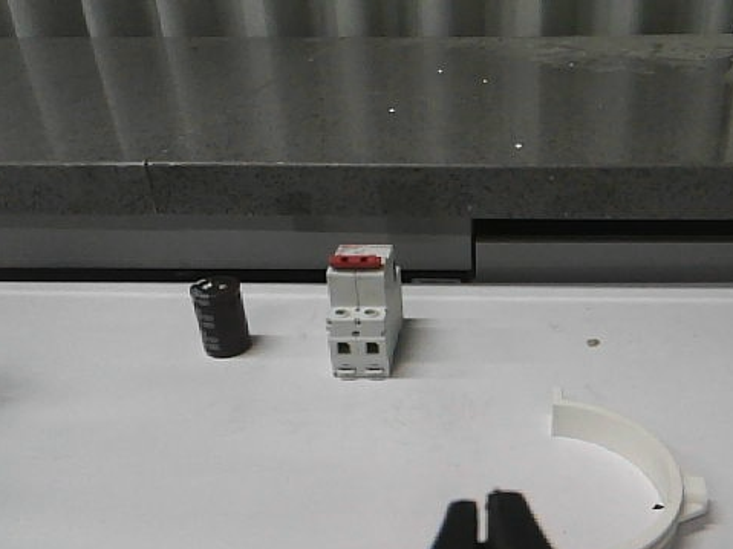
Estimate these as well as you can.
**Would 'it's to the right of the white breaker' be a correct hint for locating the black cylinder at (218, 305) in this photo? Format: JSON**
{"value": "no"}

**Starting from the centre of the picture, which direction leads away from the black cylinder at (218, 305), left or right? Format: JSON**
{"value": "right"}

